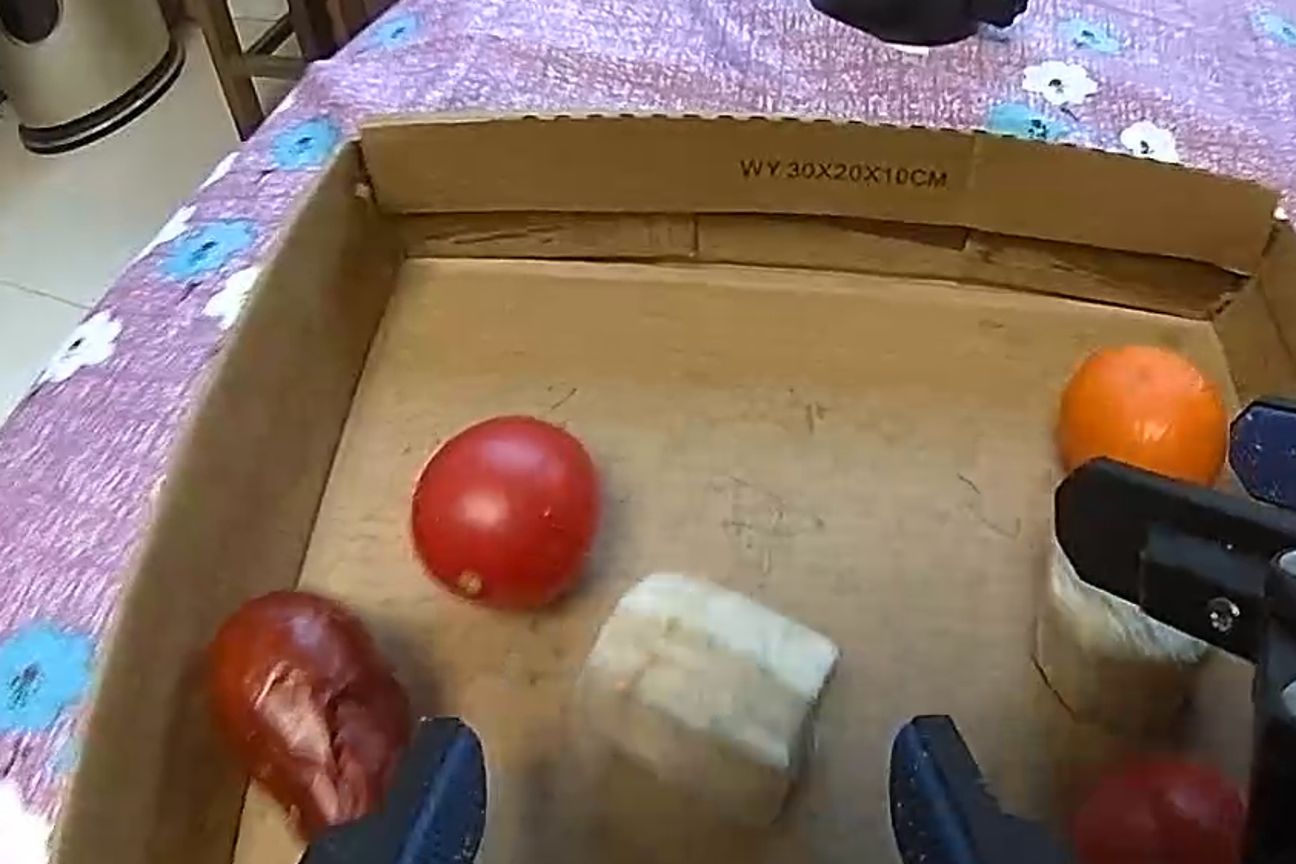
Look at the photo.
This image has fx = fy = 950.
If the image were flipped only top to bottom, which side of the red tomato near (505, 508) would the orange near (1136, 405) be on, left or right?
right
Camera's view: is rightward or leftward the way to push the orange near (1136, 405) so it ends up touching the red tomato near (505, 508)?
leftward
